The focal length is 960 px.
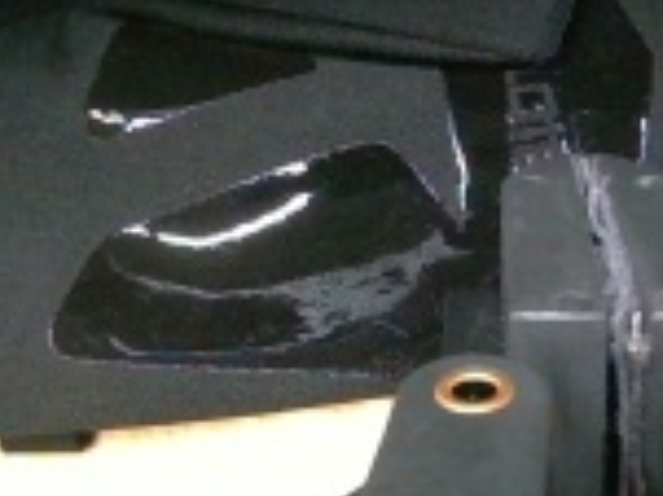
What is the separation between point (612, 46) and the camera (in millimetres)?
137

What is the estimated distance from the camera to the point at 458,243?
127 millimetres

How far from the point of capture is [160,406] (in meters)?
0.13

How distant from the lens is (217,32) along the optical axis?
151 mm
